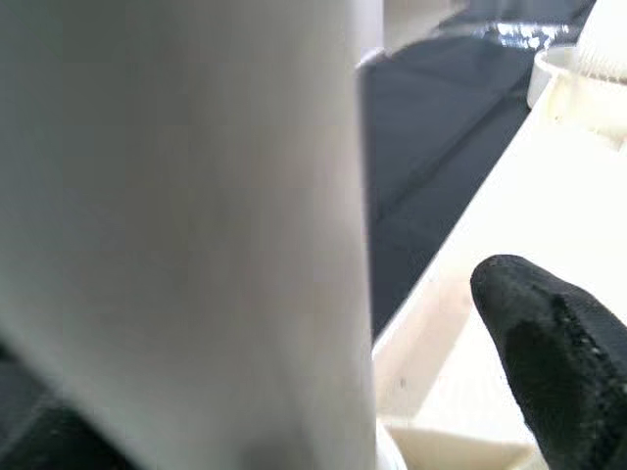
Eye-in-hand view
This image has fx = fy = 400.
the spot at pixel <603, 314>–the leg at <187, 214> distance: 70 mm
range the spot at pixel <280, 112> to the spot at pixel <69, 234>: 38 mm
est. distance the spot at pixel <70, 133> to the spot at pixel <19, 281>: 25 mm
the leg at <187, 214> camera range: 61 mm
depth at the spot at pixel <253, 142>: 66 mm
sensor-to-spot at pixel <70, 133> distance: 54 mm
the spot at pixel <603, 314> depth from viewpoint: 67 mm
